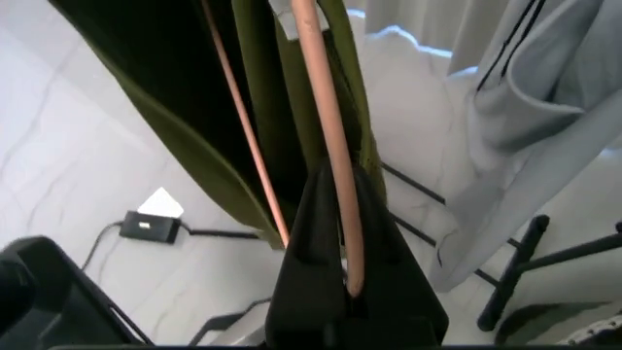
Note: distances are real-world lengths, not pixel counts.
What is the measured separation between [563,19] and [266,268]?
0.989m

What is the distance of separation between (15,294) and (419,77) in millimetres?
1354

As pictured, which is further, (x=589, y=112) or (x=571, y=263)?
(x=571, y=263)

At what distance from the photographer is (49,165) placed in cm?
137.0

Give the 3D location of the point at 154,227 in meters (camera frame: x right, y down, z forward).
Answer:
(-0.558, 0.196, 1.139)

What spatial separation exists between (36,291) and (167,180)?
3.075 feet

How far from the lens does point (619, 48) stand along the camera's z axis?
226 millimetres

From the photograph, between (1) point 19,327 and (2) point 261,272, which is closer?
(1) point 19,327

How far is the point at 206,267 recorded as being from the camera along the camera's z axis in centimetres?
109.2

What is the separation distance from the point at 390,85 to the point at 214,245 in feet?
3.092

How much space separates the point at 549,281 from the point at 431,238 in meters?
0.346

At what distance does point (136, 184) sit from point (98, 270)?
349mm

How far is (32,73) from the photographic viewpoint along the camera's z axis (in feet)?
5.460

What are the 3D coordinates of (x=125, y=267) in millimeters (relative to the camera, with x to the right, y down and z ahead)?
(-654, 342, 1123)

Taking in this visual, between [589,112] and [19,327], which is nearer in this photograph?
[589,112]

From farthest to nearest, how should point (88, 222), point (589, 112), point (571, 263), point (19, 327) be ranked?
point (88, 222) > point (571, 263) > point (19, 327) > point (589, 112)

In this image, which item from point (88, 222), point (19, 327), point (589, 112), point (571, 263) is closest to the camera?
point (589, 112)

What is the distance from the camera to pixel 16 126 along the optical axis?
1.502 m

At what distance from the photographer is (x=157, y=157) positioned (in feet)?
4.338

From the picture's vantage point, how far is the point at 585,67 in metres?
0.255

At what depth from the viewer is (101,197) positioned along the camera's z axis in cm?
126.5

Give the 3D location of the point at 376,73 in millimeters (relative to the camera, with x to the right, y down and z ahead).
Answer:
(297, -429, 1347)

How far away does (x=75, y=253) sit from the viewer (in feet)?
3.847
